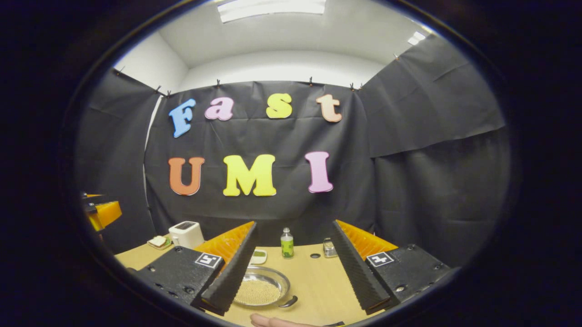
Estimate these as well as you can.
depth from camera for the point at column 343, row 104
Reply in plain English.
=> Along the camera's viewing axis, the point at column 343, row 104 is 110.0 cm out.
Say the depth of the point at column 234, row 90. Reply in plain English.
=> From the viewpoint of this photo, the point at column 234, row 90 is 99.7 cm away.
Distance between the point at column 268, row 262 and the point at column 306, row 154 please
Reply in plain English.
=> Taking depth into account, the point at column 268, row 262 and the point at column 306, row 154 are 80.2 cm apart.
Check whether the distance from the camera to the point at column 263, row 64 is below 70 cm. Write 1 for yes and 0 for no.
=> 0
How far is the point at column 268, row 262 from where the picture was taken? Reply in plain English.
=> The point at column 268, row 262 appears at a camera distance of 57.9 cm.
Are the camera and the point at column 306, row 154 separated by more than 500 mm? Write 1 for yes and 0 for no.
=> 1
